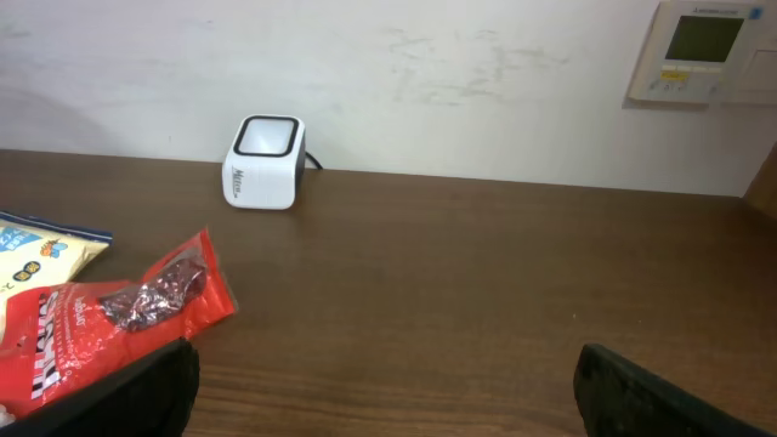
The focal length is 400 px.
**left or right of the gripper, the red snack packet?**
I'd say left.

